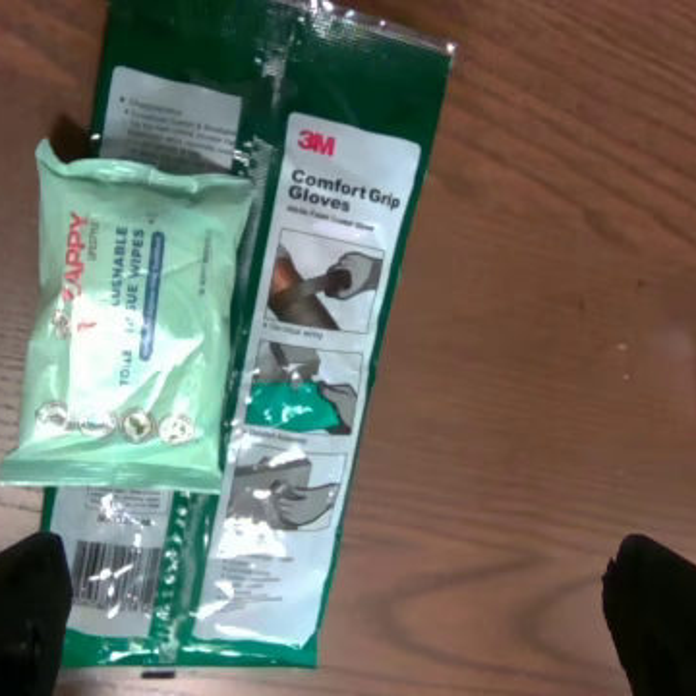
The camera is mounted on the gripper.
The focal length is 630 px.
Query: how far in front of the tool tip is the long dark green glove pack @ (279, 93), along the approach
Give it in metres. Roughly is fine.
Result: 0.20
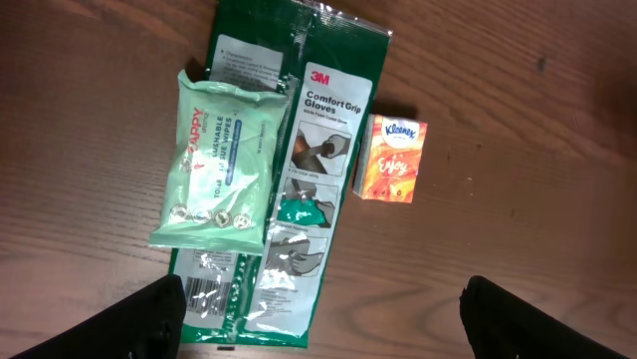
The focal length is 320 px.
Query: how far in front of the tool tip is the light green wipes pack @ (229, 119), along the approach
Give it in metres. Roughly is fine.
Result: 0.15
